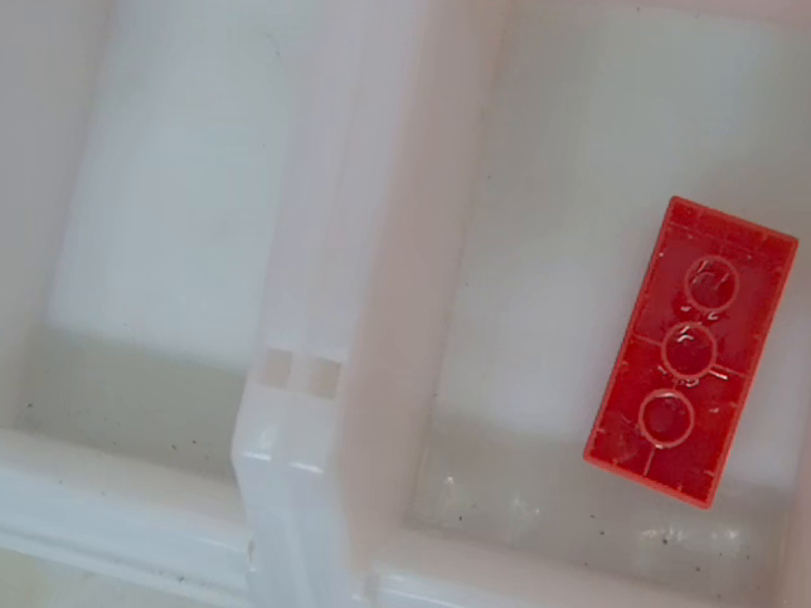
<question>Would the robot find the red lego located at <715, 276> too wide for its fingers, which open to 80 millimeters?</question>
<answer>no</answer>
<question>Right or left? Which way must the red lego located at <715, 276> be moved for it to appear horizontally centred in the photo?</question>
<answer>left</answer>
